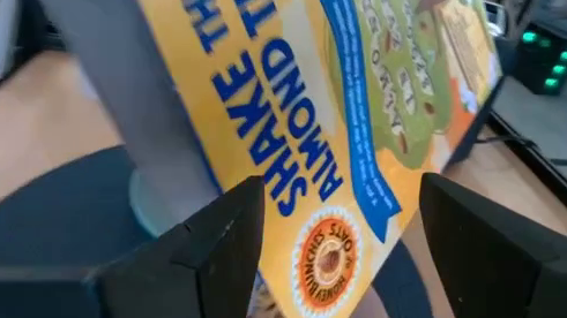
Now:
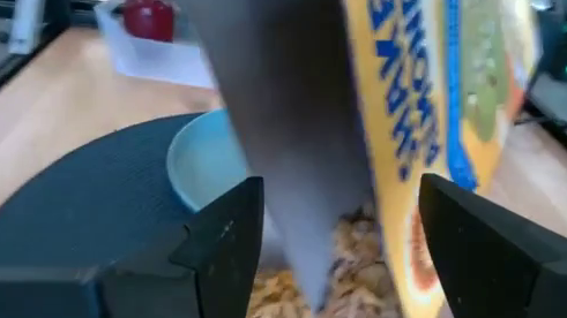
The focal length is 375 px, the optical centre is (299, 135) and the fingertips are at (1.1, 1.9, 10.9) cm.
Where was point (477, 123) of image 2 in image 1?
[403, 151]
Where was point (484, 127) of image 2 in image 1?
[414, 154]
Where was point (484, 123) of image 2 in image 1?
[414, 150]
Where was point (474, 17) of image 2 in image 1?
[397, 53]
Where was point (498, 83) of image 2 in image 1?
[436, 110]
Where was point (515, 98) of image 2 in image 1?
[463, 121]
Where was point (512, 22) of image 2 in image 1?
[460, 48]
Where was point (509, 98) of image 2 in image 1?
[454, 122]
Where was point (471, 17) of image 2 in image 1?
[392, 54]
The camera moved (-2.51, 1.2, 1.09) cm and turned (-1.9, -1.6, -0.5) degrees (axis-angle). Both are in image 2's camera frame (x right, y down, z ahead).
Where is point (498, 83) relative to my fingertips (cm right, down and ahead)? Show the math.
Match in image 1: (436, 110)
Lens distortion: small
Corrected for the turn = (436, 110) rotated by (1.9, 1.6, 0.5) degrees = (449, 98)
Disparity in x = 449 - 498 = -49 px
Pixels from centre = 449 - 299 = 150 px
Depth = (focal length · move right - pixels from centre · move ahead) / disparity = (375 · (-2.51) - 150 · 1.09) / (-49) = (-941.25 - 163.5) / (-49) = -1104.75 / (-49) = 22.5 cm
Right of the camera = (x - centre x) · depth / focal length = (498 - 299) · 22.5 / 375 = 11.9 cm
Down from the camera = (y - centre y) · depth / focal length = (83 - 135) · 22.5 / 375 = -3.1 cm
From the fingertips = (right, down, depth) - fingertips = (11.9, -3.1, 22.5) - (1.1, 1.9, 10.9) = (10.8, -5.0, 11.6) cm
Would the fingertips close on that exact spot? no
